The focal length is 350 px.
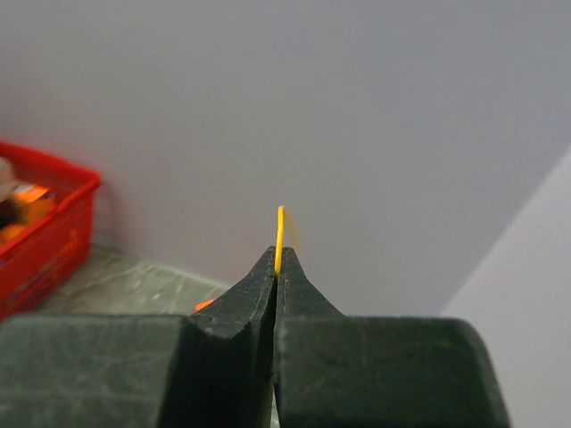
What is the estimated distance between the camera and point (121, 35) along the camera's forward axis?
601 mm

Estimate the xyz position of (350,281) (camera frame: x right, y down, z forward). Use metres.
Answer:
(0.135, 0.161, 0.820)

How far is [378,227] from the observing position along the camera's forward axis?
0.717 meters

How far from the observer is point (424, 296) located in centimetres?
79.7

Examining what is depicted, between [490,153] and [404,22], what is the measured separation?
25.8 centimetres

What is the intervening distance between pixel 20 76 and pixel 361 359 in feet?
2.936

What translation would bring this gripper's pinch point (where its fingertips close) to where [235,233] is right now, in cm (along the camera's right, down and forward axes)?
(-12.4, 3.0, 65.9)

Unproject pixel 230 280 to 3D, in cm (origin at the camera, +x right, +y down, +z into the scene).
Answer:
(-16.0, 17.6, 90.8)

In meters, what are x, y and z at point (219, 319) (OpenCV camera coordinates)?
(-0.015, 0.023, 0.074)

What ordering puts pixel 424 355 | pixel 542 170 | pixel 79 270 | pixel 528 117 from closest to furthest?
1. pixel 424 355
2. pixel 528 117
3. pixel 542 170
4. pixel 79 270

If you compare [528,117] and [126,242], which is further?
[126,242]

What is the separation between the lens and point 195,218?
80.9 centimetres

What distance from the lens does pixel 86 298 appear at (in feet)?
2.599

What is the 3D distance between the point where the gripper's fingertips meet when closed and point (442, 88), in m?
0.507

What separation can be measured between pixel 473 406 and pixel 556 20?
615mm

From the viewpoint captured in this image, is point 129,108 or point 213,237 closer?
point 129,108

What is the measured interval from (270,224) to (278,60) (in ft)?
1.120

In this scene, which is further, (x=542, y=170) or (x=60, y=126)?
(x=60, y=126)

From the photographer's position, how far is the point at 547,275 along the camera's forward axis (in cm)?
52.2

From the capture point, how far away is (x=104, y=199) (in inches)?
32.78

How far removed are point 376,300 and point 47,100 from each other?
32.94 inches

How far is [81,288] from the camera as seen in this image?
0.811 m

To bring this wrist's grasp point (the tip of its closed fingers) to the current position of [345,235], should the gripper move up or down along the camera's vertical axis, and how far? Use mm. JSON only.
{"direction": "down", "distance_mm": 32}

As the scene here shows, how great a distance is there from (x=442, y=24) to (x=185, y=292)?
30.32 inches

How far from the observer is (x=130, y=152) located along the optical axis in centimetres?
73.9

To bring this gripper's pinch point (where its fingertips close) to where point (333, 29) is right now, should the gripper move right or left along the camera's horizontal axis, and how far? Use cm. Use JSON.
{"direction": "right", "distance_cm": 6.8}

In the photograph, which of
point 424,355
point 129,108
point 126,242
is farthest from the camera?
point 126,242
